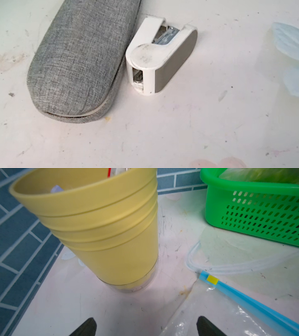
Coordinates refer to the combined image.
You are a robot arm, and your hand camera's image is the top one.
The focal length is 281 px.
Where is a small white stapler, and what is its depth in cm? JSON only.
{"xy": [160, 52], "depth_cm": 20.2}
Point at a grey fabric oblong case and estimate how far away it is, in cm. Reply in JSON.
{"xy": [84, 44], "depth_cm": 19.9}
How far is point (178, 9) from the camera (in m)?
0.28
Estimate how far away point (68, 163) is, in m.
0.18
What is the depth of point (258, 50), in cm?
23.8
